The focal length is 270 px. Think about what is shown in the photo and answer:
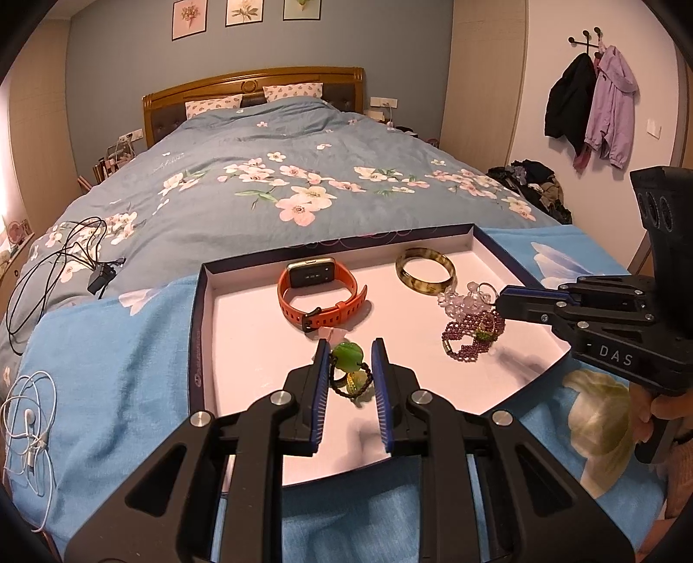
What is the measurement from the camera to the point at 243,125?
1.306 m

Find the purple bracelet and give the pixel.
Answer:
(470, 331)

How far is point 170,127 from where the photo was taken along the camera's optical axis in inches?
56.56

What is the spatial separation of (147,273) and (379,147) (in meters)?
0.966

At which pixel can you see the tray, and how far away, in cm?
(260,347), 18.6 cm

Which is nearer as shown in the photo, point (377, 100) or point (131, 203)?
point (131, 203)

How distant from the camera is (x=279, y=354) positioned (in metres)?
0.183

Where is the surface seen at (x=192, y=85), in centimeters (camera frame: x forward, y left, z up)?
(133.8, 118.7, 146.4)

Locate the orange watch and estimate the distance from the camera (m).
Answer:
(318, 294), 0.230 m

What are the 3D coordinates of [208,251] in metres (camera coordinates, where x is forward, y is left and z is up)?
(0.370, 0.217, 0.043)

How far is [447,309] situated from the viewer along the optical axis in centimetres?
21.9

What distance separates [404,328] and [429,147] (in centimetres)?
113.8

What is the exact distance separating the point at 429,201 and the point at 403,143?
25.48 inches

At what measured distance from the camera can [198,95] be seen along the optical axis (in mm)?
1386

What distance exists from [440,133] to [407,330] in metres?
2.677

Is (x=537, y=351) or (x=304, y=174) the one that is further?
(x=304, y=174)

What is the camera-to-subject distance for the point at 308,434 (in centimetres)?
6.7

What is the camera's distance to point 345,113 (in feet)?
5.325

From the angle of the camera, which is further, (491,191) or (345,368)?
(491,191)

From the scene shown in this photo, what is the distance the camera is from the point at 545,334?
0.202 meters

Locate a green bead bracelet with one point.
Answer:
(349,362)
